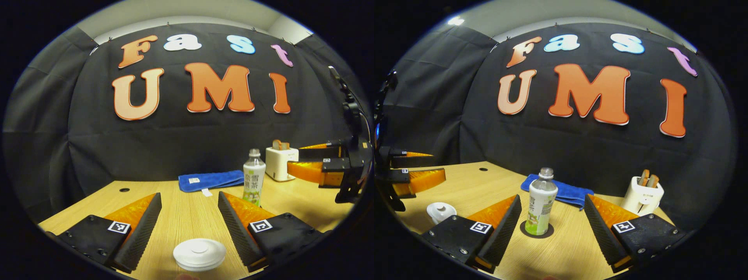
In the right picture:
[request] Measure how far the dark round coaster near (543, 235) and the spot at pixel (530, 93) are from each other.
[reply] Around 67.0 centimeters.
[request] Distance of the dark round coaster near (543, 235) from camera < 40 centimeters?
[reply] Yes.
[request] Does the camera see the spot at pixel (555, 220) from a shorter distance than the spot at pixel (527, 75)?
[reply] Yes.
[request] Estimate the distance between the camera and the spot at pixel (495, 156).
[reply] Around 66.8 centimeters.
